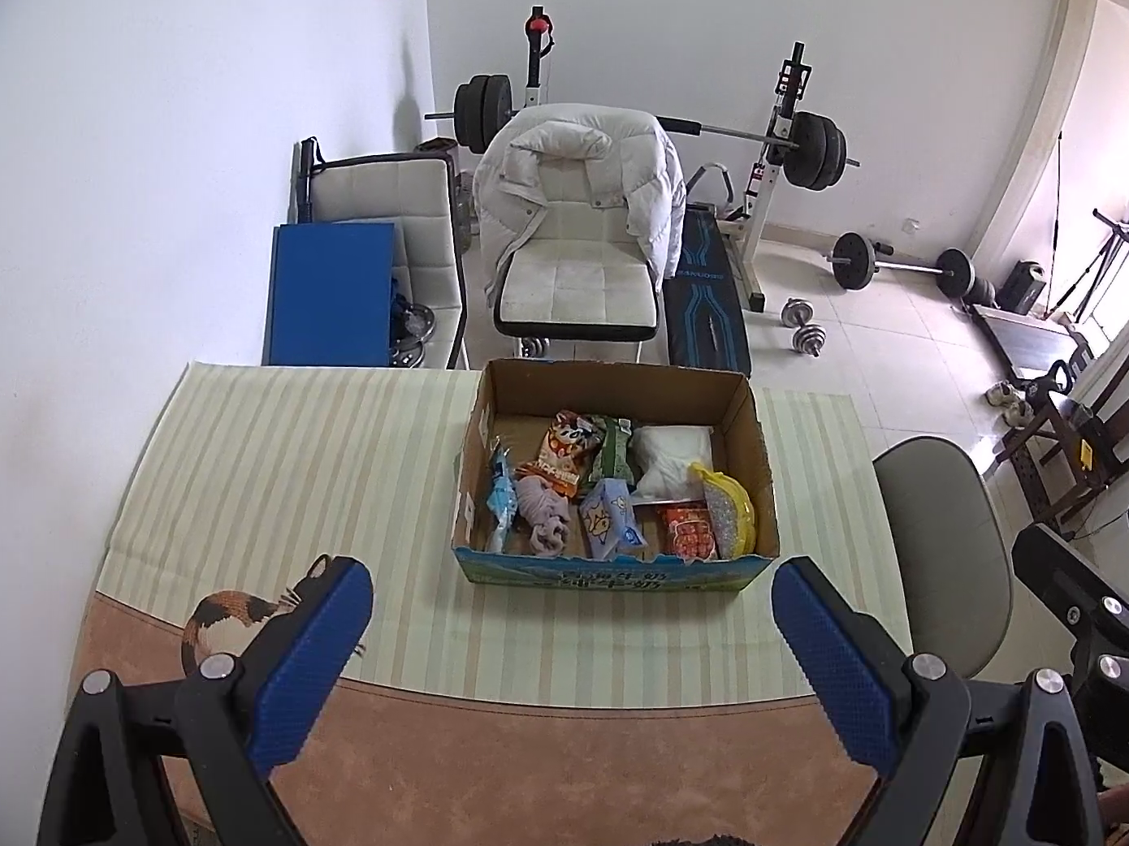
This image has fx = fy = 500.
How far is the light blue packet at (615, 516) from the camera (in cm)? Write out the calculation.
Actual size ≈ 6.1 cm
Opposite edges: (583, 525), (633, 511)
Size in pixels = √((633 − 583)² + (525 − 511)²) = 52 px
Distance from the camera = focal length × actual size / size in pixels = 500 × 6.1 / 52 = 58.7 cm
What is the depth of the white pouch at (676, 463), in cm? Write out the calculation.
Actual size ≈ 9.3 cm
Opposite edges: (636, 465), (712, 462)
Size in pixels = √((712 − 636)² + (465 − 462)²) = 76 px
Distance from the camera = focal length × actual size / size in pixels = 500 × 9.3 / 76 = 61.2 cm
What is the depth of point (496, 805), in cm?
39.3
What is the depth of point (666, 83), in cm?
178.7
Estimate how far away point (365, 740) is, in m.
0.422
